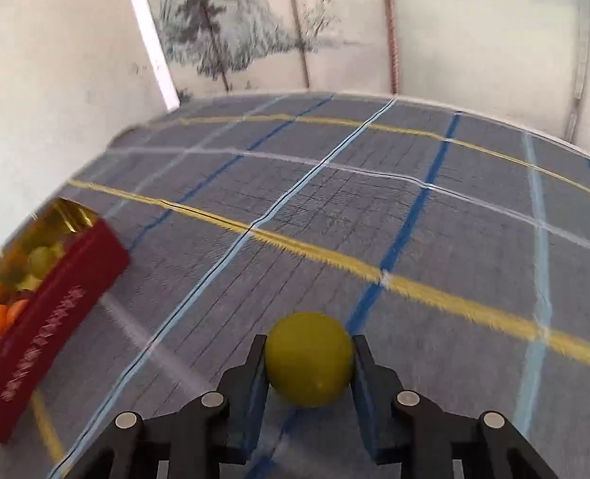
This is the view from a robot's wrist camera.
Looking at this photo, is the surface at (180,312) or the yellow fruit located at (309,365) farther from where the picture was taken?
surface at (180,312)
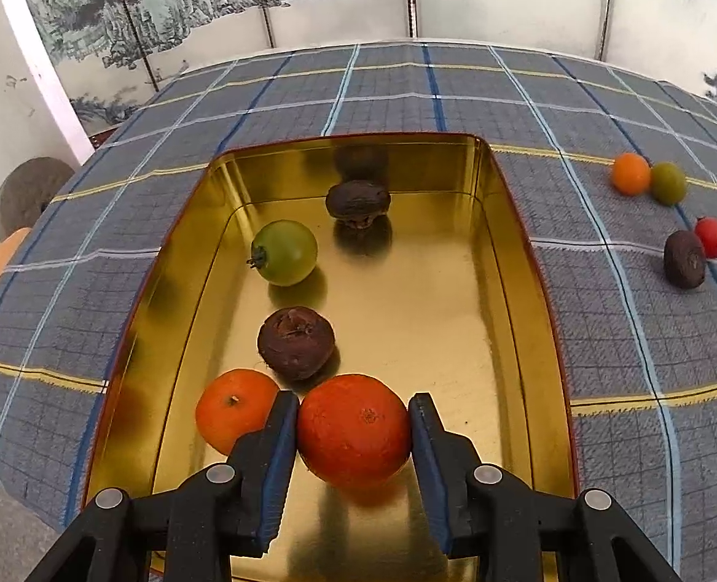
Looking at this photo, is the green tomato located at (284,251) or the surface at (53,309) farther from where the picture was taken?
surface at (53,309)
